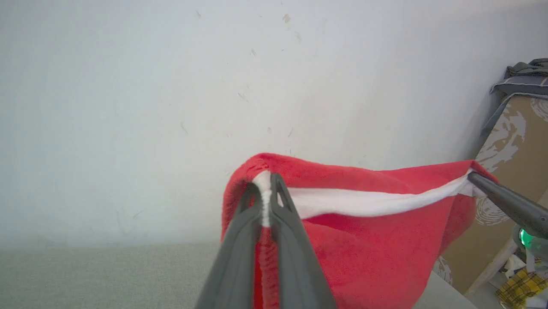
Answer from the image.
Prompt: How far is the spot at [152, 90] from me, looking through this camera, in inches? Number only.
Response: 16.7

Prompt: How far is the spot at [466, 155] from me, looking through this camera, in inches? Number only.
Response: 39.4

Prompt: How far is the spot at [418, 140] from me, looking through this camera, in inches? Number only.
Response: 31.8

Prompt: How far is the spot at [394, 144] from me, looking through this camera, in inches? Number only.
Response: 30.0

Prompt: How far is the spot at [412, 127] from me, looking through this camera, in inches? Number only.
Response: 30.1

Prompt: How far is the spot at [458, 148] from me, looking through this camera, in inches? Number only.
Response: 37.2

